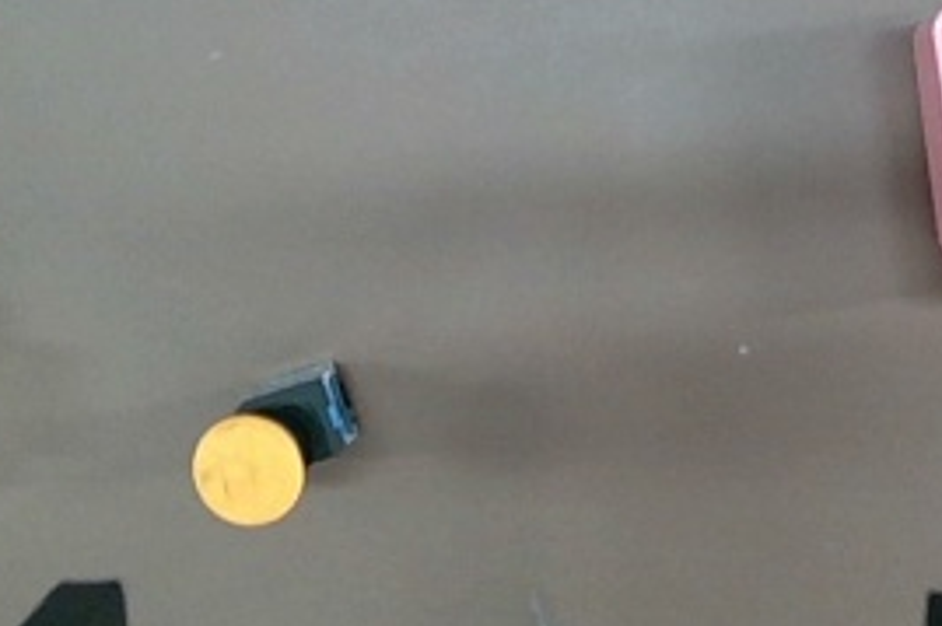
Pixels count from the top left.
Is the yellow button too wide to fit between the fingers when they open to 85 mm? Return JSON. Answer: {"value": false}
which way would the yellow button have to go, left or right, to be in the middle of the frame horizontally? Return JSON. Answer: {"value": "right"}
